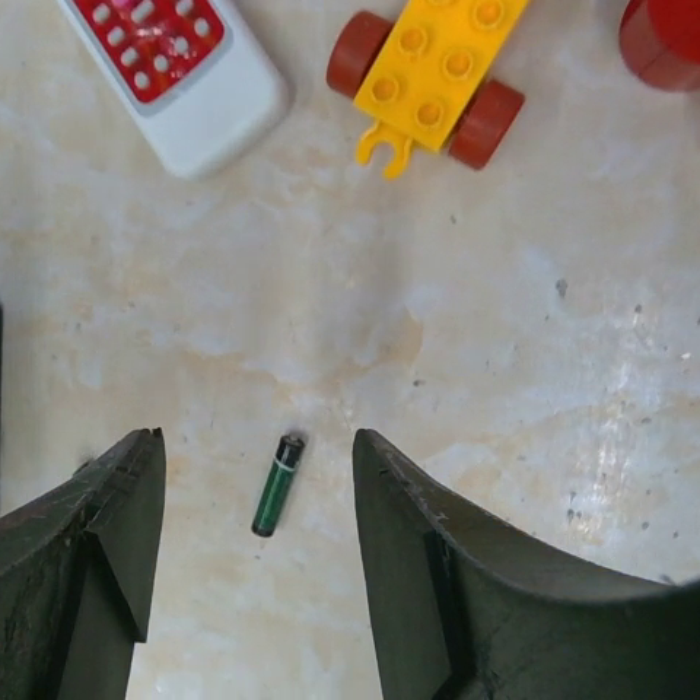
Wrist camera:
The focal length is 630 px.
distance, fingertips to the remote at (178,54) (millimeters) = 151
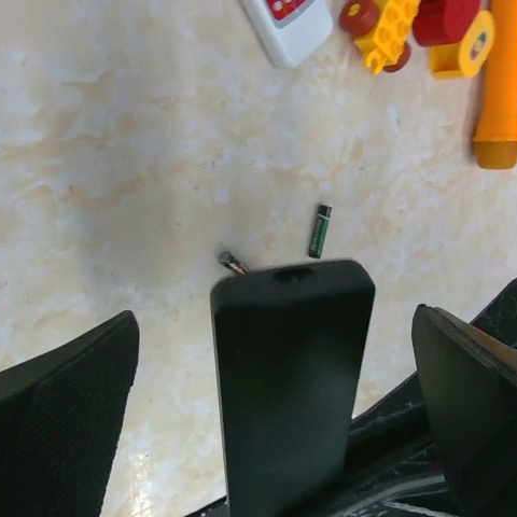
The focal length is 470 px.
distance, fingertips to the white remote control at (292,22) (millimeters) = 228
